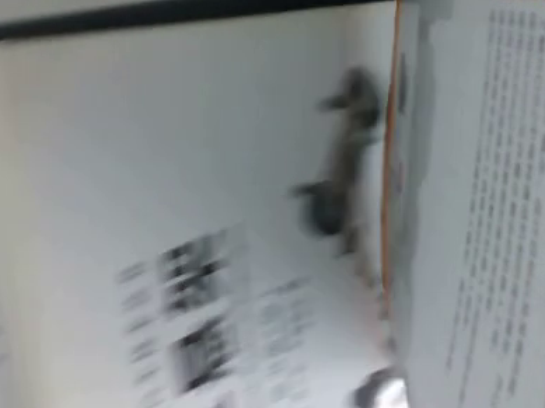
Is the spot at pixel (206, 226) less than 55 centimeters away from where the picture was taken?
Yep
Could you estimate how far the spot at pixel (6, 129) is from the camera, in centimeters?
24.3
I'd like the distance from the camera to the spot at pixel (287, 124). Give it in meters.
0.304
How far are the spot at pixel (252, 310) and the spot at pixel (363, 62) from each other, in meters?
0.106
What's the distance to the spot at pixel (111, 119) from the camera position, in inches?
10.3
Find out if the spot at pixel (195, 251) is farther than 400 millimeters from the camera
Nope
